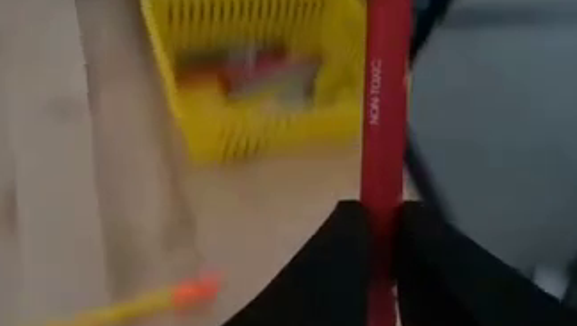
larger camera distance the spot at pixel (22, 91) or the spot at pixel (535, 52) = spot at pixel (535, 52)
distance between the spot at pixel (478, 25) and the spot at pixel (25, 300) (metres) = 1.840
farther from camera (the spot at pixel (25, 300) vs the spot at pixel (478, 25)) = spot at pixel (478, 25)
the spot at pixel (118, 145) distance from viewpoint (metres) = 0.373
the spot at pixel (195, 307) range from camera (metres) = 0.325
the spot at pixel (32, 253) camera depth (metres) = 0.324
